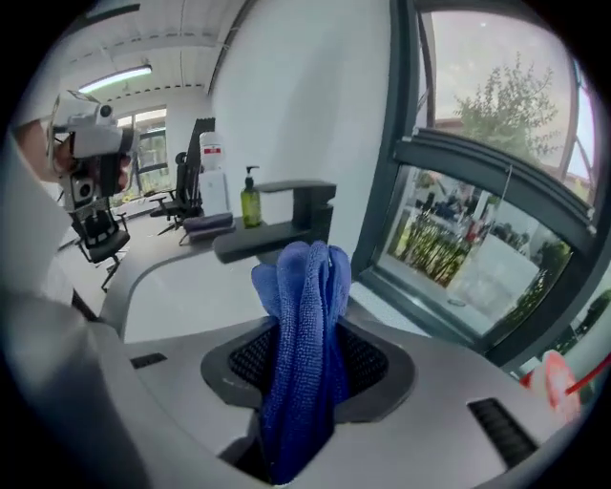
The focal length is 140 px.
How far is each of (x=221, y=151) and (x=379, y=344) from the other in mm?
1940

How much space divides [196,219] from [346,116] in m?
0.529

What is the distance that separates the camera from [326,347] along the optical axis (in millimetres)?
84

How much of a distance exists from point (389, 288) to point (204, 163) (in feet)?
6.741

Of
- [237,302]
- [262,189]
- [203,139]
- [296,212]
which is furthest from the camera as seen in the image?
[203,139]

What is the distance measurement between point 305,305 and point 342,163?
1.343 feet

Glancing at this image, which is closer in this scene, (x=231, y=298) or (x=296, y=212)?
(x=296, y=212)

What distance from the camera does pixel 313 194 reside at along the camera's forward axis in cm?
16.1

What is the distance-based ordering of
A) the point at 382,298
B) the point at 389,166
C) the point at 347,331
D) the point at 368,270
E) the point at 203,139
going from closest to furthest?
the point at 347,331
the point at 389,166
the point at 382,298
the point at 368,270
the point at 203,139

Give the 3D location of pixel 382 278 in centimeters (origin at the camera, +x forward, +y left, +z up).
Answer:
(71.5, -39.8, -17.9)

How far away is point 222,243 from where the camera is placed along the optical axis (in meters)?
0.145

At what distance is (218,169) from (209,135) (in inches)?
16.10

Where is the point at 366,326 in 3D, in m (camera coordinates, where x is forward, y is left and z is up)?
(0.082, -0.037, -0.052)

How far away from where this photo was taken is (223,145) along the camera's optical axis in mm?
1255

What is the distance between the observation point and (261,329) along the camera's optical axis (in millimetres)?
82

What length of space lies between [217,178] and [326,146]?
1.600 meters

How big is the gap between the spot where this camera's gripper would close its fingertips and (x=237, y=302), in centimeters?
19.4

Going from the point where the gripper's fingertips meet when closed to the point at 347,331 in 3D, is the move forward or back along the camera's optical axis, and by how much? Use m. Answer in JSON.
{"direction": "back", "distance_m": 0.021}

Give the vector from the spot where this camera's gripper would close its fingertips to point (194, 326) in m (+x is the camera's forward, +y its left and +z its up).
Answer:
(0.075, 0.180, -0.080)

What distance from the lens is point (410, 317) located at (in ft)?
1.722

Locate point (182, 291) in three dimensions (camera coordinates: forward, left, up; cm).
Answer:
(22.6, 24.9, -9.3)

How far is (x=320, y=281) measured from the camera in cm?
10.4

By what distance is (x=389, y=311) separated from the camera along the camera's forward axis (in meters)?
0.553

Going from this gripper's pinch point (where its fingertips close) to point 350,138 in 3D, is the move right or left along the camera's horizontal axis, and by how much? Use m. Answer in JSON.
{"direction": "right", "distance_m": 0.127}

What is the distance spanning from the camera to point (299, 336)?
85 millimetres

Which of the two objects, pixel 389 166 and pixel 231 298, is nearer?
pixel 231 298
